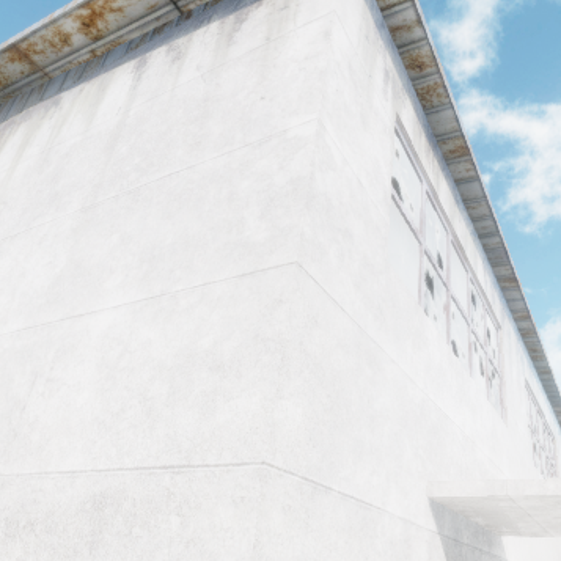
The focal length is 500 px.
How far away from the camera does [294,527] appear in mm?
2765

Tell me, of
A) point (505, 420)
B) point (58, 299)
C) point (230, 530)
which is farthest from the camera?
point (505, 420)

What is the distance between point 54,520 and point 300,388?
1.88 m

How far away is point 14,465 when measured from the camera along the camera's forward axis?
3977 millimetres

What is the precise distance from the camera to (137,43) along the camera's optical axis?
7.28 metres

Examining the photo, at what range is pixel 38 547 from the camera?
3359mm

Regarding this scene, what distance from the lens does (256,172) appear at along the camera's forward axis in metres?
4.21

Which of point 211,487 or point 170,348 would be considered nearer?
point 211,487

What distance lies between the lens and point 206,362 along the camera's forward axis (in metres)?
3.38

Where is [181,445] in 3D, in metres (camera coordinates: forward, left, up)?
(3.11, 0.60, -1.03)

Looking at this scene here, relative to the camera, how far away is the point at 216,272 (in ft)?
12.6

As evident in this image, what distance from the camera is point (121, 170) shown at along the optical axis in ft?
18.3

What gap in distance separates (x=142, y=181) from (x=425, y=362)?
336cm

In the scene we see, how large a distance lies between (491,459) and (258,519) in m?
5.72

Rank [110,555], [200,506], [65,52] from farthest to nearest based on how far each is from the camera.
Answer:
1. [65,52]
2. [110,555]
3. [200,506]

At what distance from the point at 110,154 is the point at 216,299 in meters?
3.00

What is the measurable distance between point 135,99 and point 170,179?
1.91 m

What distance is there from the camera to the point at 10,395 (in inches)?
179

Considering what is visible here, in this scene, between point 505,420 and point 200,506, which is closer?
point 200,506

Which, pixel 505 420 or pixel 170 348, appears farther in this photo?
pixel 505 420

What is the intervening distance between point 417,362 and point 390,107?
113 inches

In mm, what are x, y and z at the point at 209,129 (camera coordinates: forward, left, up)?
(5007, 605, 1350)

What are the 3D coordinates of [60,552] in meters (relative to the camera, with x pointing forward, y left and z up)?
(3.22, 1.37, -1.73)
